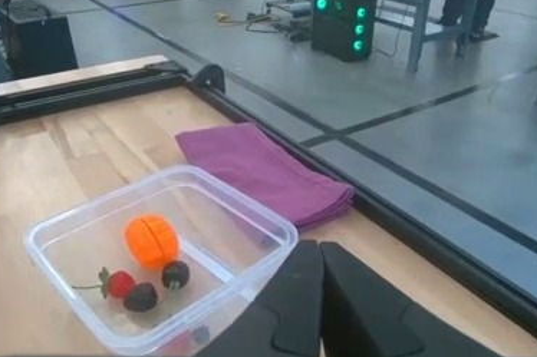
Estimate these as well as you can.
Query: Is the orange ball less than 3cm wide?
Result: no
Query: Could you check if the orange ball is to the left or right of the container at column 239, row 240 in this image?
Result: left
Query: For the orange ball to reach the purple cloth at column 231, row 149, which depth direction relative to the camera is needed: farther or closer?
Result: farther
Query: Assuming the purple cloth at column 231, row 149 stays put, should the container at column 239, row 240 be carried down or up in the picture to reach it?
Result: up
Query: To get to the orange ball, does the purple cloth at column 231, row 149 need to travel up or down in the frame?
Result: down
